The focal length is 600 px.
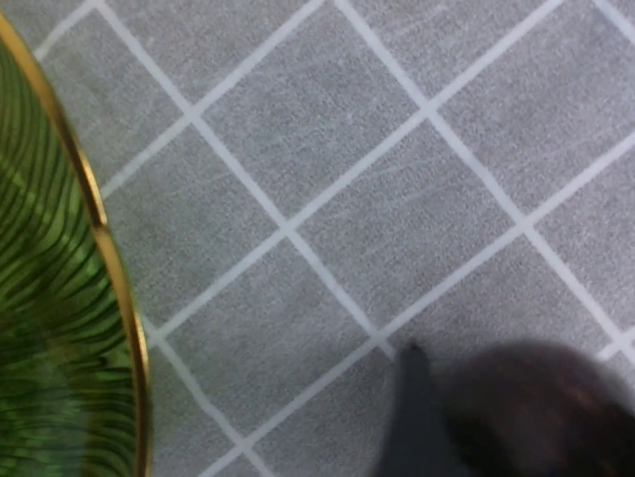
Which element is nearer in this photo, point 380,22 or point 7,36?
point 7,36

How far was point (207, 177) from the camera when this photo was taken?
16.1 cm

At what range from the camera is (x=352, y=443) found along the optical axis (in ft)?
0.536

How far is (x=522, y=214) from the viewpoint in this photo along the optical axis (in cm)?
15.3

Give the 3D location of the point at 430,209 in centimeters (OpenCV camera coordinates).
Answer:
(2.9, -0.8, 15.5)

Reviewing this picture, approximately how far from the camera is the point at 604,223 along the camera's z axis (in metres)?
0.151

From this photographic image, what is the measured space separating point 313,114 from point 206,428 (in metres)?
0.091

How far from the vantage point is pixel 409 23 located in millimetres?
152

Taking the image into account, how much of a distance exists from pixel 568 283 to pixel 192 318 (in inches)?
3.93

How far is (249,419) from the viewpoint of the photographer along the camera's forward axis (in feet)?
0.545

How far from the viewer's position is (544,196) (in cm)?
15.2

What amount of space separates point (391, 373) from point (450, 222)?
1.71 inches

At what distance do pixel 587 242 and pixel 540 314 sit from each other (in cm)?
2.1

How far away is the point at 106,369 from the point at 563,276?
0.123 metres

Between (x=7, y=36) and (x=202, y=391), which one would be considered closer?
(x=7, y=36)

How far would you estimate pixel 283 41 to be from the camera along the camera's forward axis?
15.6 centimetres

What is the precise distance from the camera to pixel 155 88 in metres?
0.161

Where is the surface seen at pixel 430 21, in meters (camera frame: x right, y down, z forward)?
(0.028, -0.054, 0.151)

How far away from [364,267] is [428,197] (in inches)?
0.97

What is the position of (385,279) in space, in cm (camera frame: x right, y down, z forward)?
(1.8, 1.1, 15.8)
